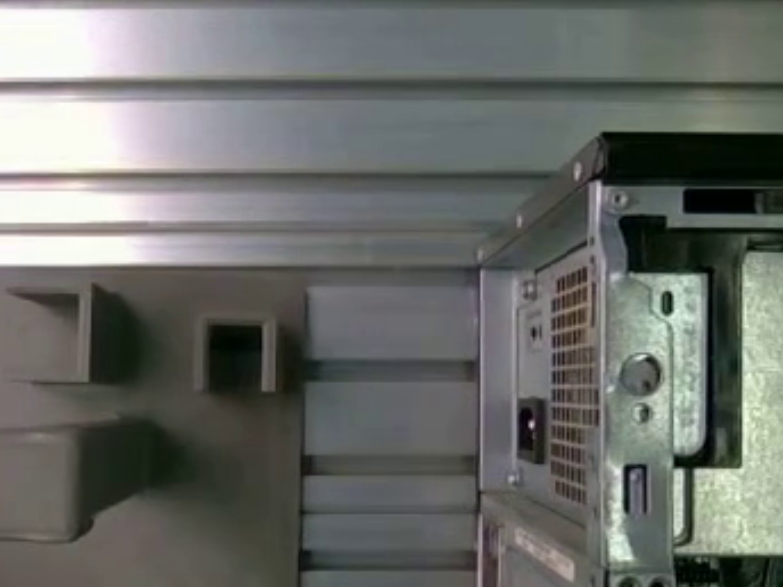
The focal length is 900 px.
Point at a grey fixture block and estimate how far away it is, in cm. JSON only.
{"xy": [51, 476], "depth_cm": 23.4}
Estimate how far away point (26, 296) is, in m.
0.350
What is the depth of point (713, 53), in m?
0.379
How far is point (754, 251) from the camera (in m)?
0.220
